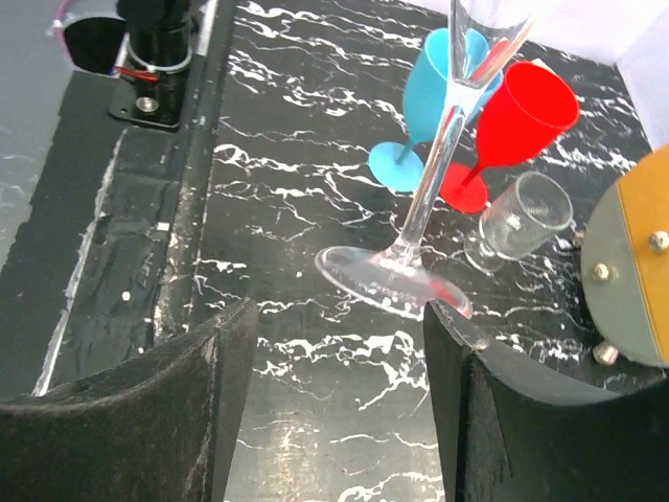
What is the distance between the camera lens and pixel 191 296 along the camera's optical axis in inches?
16.45

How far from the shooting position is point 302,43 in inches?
24.28

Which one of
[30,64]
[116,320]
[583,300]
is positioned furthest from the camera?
[583,300]

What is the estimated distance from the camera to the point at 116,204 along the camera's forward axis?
0.44 m

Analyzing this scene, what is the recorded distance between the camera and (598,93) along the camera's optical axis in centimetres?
77.8

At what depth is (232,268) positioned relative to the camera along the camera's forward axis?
43.9 cm

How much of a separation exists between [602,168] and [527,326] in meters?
0.34

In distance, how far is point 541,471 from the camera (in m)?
0.06

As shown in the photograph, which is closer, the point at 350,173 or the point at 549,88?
the point at 549,88

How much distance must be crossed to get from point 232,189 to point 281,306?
13.7 cm

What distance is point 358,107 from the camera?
1.931 feet

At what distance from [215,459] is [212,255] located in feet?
1.14

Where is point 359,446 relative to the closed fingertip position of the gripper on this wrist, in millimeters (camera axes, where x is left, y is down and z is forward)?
(-20, 151, 244)

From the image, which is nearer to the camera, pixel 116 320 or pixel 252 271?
pixel 116 320

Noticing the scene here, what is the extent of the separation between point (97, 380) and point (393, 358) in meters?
0.38

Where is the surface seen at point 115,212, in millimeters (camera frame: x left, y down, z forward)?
(204, -36, 434)

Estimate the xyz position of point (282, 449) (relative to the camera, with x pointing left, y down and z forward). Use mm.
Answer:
(43, 164, 376)

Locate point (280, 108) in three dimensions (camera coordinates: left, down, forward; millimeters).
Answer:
(64, -172, 551)

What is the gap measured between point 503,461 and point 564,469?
18 millimetres

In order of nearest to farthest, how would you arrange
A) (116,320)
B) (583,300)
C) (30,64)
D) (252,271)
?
(116,320), (252,271), (30,64), (583,300)

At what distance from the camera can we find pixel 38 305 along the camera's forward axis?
0.38 metres

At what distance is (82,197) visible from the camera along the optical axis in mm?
430

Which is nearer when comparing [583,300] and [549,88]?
[549,88]

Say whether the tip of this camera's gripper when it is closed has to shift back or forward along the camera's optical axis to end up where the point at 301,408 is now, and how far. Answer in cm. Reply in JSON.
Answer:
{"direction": "forward", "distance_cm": 24.6}

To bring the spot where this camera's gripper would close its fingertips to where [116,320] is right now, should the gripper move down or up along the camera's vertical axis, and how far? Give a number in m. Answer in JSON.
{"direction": "down", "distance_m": 0.039}

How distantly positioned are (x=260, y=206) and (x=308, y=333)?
14.3 cm

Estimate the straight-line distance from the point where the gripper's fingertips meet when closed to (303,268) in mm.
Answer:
312
